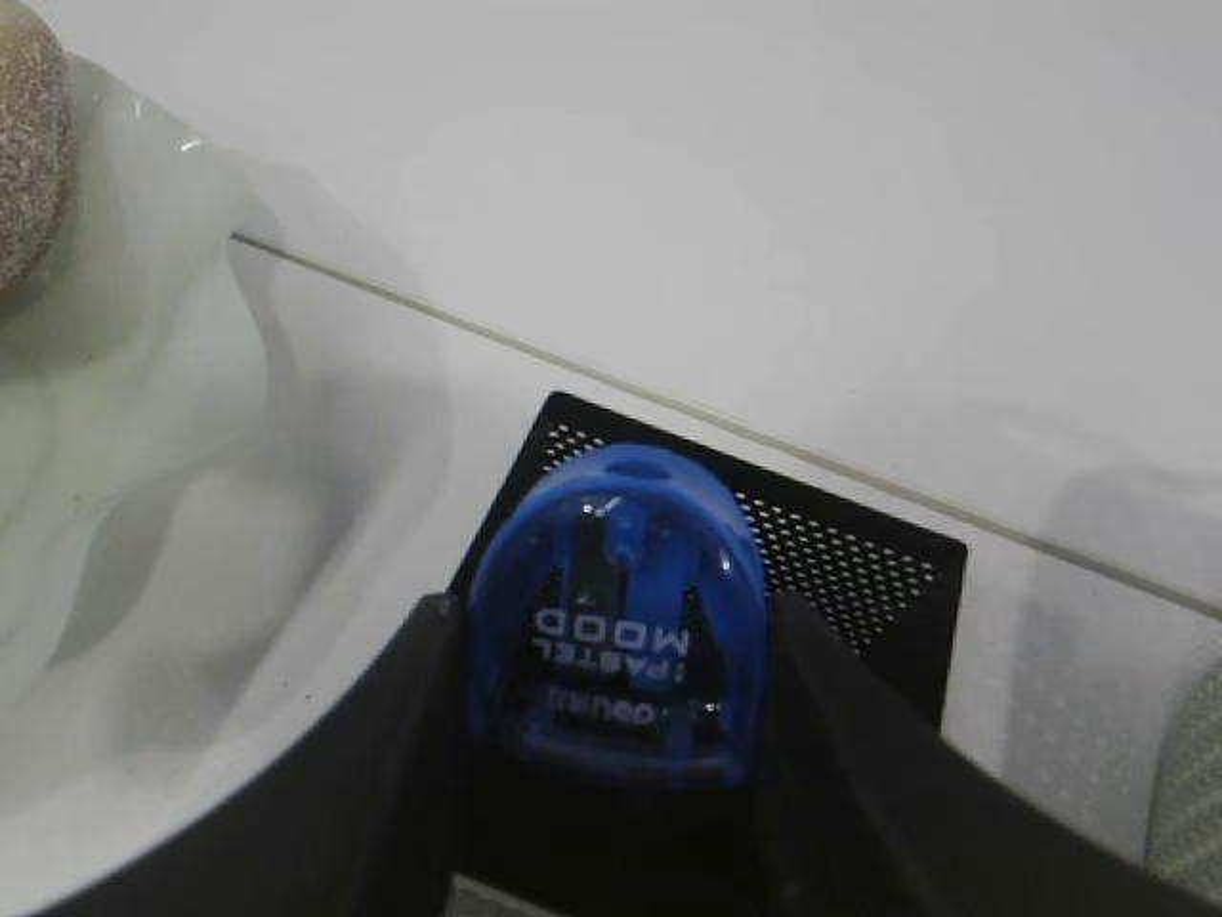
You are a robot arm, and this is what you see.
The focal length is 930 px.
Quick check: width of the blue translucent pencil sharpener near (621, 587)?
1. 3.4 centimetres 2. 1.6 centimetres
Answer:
1.
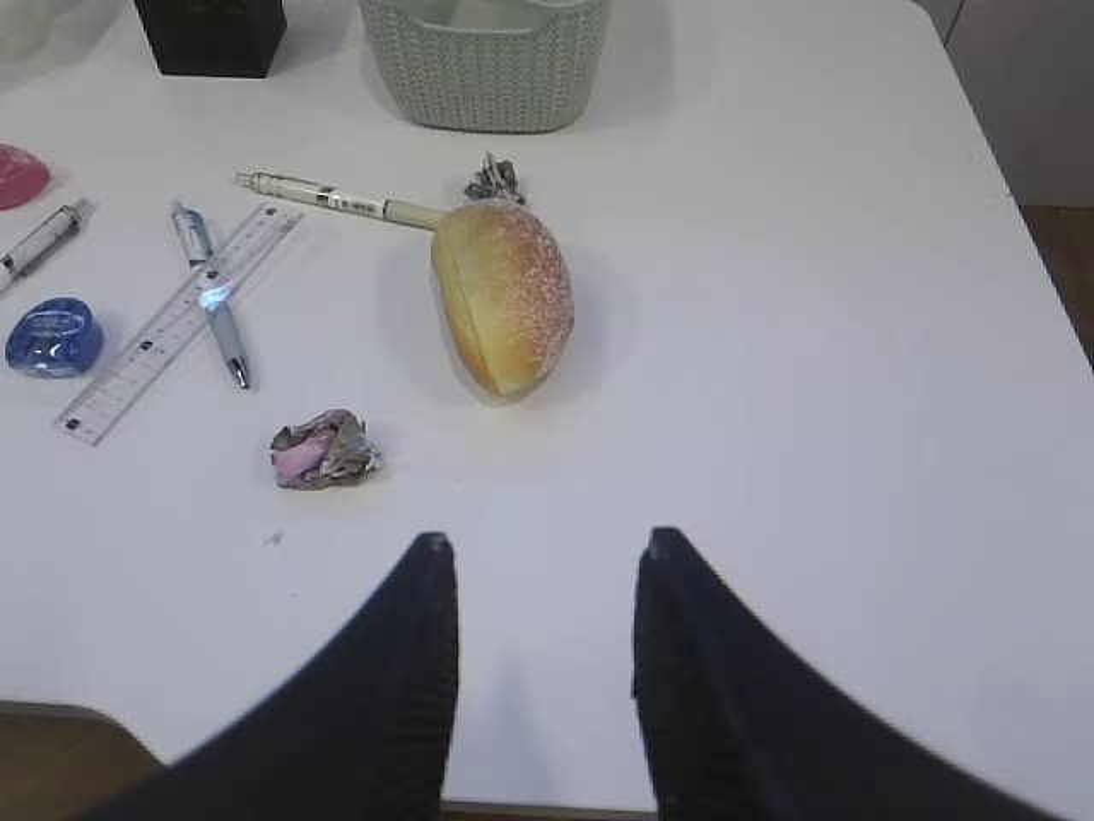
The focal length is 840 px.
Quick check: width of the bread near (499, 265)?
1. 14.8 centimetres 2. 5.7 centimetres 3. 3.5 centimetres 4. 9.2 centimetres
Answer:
2.
